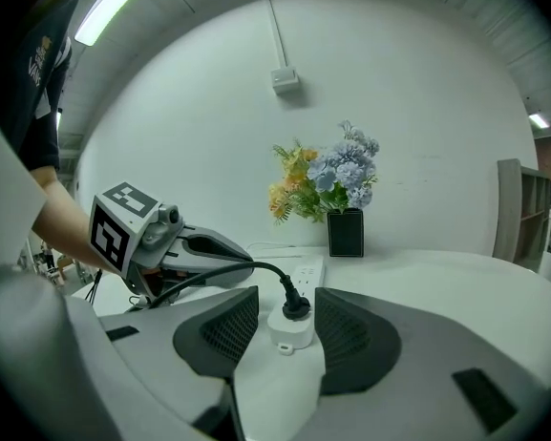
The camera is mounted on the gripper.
**Question:** Any idea how far the spot at pixel [236, 145] is from the long white plastic power strip @ [307, 278] in inches? Number only.
**Answer:** 19.7

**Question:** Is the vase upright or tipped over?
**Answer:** The vase is standing upright.

**Question:** What depth does the camera see the spot at pixel [287, 304] at in inches? Number only.
**Answer:** 6.6

**Question:** Estimate how far from the lens the long white plastic power strip @ [307, 278] is. I need it in inches. Number only.
**Answer:** 9.6

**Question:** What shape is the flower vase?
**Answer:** The vase is a rectangular block shape.

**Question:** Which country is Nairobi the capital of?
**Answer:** Kenya

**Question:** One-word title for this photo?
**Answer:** Plug

